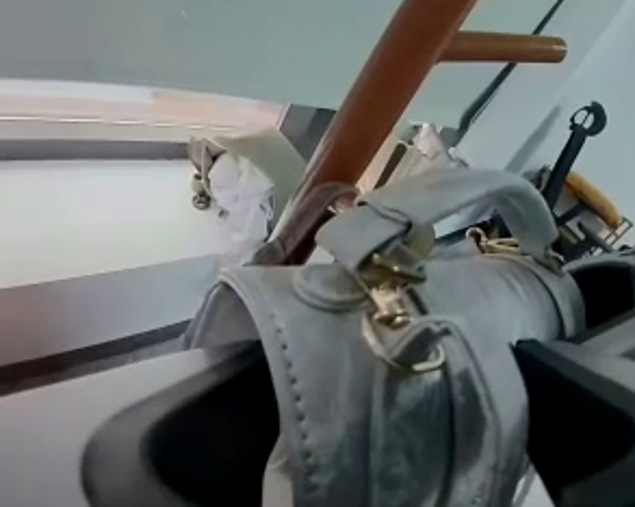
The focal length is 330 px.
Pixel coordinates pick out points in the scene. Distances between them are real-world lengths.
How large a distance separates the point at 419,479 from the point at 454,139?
1633mm

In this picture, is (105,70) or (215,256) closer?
(105,70)

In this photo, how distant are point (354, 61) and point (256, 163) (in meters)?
0.36

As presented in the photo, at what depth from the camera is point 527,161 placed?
163.5 cm

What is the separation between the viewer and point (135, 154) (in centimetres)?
72.9

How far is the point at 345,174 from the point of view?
0.607 feet

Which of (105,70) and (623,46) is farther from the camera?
(623,46)

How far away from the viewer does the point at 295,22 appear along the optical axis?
1.816 ft

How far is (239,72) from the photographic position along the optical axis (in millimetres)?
596

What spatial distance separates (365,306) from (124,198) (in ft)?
2.33

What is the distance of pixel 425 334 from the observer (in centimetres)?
9.7

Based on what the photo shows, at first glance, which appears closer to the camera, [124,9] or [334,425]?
[334,425]

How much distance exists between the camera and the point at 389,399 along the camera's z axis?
0.10 metres

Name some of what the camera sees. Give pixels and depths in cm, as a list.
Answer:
- short peg (510, 48): 13.6 cm

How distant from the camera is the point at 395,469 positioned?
0.10m

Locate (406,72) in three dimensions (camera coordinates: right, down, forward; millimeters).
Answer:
(42, -90, 141)

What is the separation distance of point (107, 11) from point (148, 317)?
60.0 cm

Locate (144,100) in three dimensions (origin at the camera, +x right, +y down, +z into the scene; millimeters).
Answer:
(-478, -380, 791)
